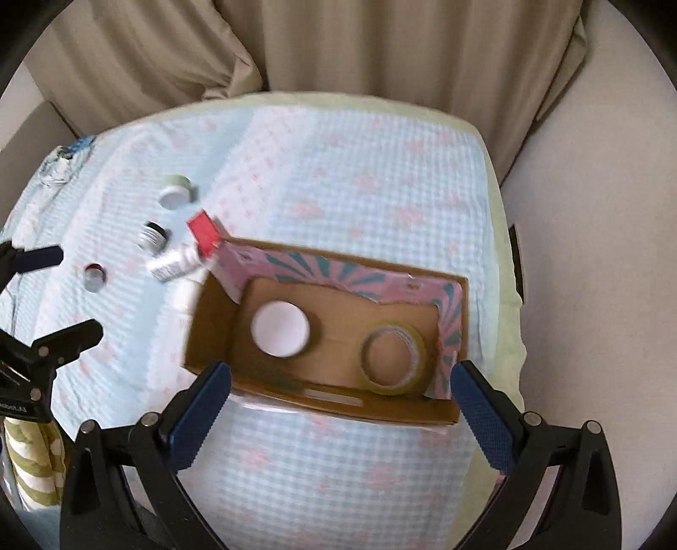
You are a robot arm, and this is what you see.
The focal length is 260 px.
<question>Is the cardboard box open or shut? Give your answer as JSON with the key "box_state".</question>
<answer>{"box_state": "open"}</answer>
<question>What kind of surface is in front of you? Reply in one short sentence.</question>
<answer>It is a bed or mattress covered with a pale blue and white checked cloth with pink patterns.</answer>
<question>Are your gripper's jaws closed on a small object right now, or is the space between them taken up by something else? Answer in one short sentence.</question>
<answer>They aren't closed on a small object; they are spread wide on either side of an open cardboard box.</answer>
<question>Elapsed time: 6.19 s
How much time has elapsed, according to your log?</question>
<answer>6.19 s</answer>
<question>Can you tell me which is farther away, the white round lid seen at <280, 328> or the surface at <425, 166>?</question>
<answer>the surface at <425, 166></answer>
